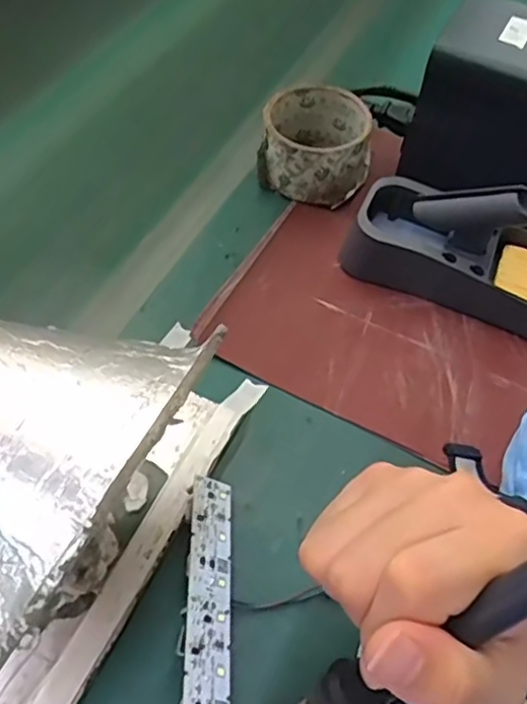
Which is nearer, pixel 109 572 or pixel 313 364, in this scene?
pixel 109 572

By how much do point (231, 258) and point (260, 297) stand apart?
0.05 meters

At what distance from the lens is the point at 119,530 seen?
1.157 ft

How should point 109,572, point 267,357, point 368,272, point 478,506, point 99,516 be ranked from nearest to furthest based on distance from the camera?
1. point 99,516
2. point 478,506
3. point 109,572
4. point 267,357
5. point 368,272

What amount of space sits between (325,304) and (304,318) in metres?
0.02

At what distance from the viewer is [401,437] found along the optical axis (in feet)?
1.30

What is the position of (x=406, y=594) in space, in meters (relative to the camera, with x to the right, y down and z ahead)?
(0.042, 0.072, 0.195)

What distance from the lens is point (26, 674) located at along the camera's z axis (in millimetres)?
312

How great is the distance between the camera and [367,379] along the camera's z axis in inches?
16.54

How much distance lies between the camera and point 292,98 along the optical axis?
0.51 meters

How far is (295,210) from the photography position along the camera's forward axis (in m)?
0.50

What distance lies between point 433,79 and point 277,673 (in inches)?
15.39

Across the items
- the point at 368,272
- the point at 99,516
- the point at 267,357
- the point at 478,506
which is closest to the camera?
the point at 99,516

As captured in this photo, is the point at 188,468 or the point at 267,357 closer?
the point at 188,468

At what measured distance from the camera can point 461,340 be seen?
17.34 inches

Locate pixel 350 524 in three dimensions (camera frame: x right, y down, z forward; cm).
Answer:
(3.1, 6.1, 23.2)

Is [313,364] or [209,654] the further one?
[313,364]

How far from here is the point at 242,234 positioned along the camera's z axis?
1.604ft

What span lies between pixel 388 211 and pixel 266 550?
272mm

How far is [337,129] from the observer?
1.759 feet

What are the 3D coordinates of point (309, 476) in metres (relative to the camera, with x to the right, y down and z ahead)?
(0.027, 0.073, 0.381)

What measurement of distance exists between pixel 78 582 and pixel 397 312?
0.873 ft

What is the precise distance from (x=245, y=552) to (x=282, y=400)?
3.95 inches
